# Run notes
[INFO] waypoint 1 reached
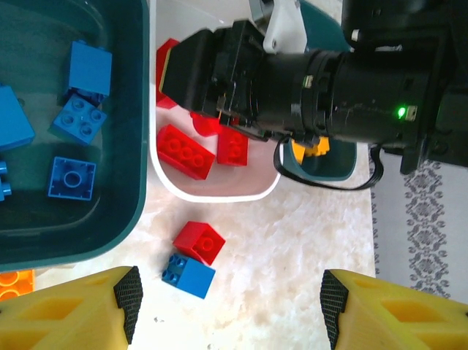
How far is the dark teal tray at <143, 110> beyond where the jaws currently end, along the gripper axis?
Around 16.2 centimeters to go.
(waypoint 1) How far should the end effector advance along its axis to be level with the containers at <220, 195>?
The containers at <220, 195> are 17.7 centimeters ahead.
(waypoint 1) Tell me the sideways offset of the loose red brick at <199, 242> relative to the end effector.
Estimate: 3.2 centimeters left.
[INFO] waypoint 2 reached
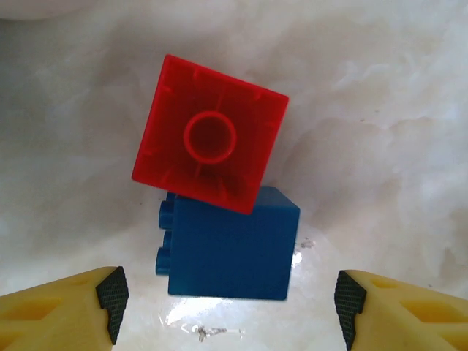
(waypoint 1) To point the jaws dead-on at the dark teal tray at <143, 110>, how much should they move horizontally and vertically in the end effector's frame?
Shift it 7.1 centimeters left and 2.0 centimeters up.
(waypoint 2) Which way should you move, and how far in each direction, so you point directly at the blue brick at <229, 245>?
0.1 centimeters left and 1.5 centimeters up in the tool frame.
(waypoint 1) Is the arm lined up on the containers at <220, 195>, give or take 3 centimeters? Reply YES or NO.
NO.
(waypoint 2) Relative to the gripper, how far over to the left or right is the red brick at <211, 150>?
About 0.5 centimeters left, I think.
